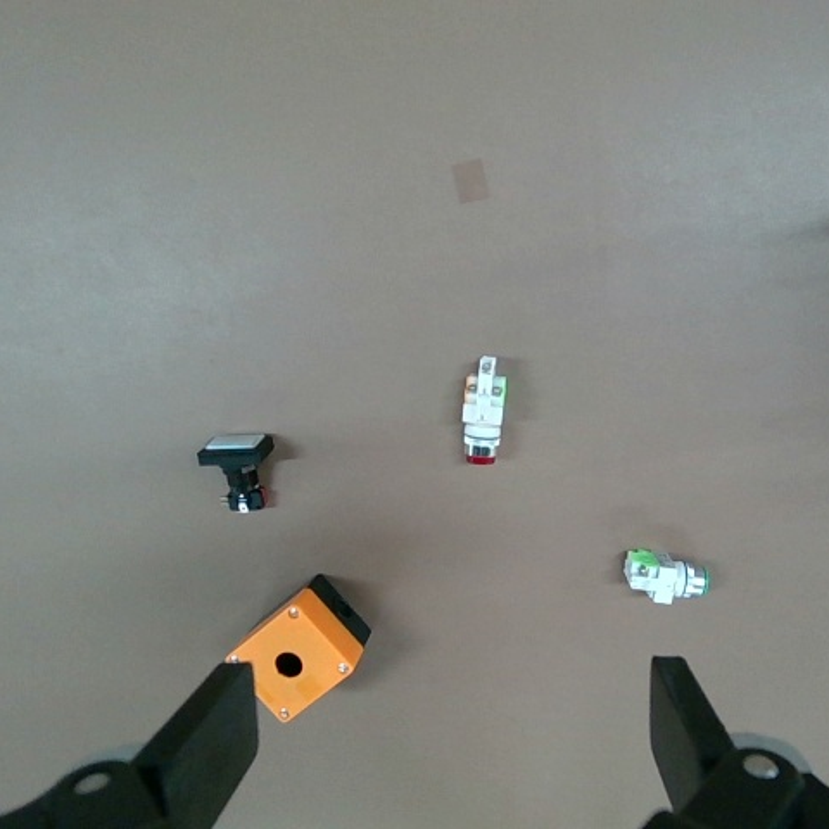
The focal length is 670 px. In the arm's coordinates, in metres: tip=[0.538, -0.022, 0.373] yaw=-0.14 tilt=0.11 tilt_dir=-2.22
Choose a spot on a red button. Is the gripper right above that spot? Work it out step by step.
Red button: pixel (484, 413)
Spot straight below the gripper: (511, 413)
Gap right in the image ≈ -0.019 m
Gap up in the image ≈ 0.006 m
Image right, in the arm's axes = (cos(yaw), sin(yaw)) = (cos(-0.14), sin(-0.14)) = (0.990, -0.140)
Image up, in the arm's axes = (-sin(yaw), cos(yaw)) = (0.140, 0.990)
Move = gap right × image right + gap up × image up = -0.019 × (0.990, -0.140) + 0.006 × (0.140, 0.990) = (-0.018, 0.009) m
Goal = tip + move = (0.538, -0.022) + (-0.018, 0.009) = (0.520, -0.013) m
Distance to move = √((-0.018)² + 0.009²) = 0.02012 m
Lined up (within 0.02 m)? 0.02012 ≥ 0.02, so no
